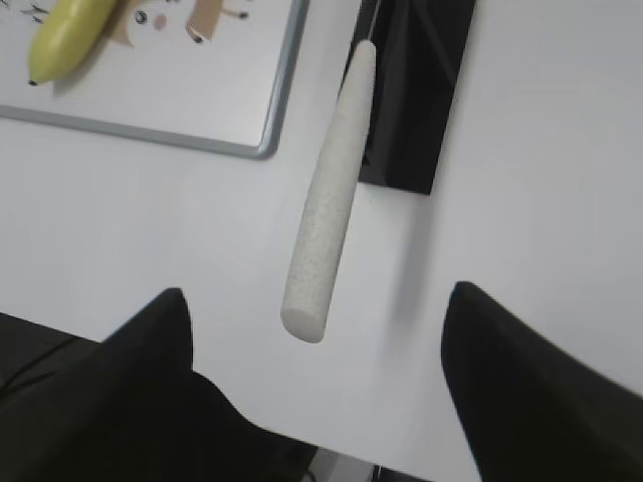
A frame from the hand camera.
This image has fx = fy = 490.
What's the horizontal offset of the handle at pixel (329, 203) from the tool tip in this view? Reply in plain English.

I'd say 0.6 cm right.

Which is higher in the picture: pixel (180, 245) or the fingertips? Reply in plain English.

Pixel (180, 245) is higher in the picture.

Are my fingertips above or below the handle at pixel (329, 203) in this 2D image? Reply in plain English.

The fingertips appear below the handle at pixel (329, 203) in the 2D image.

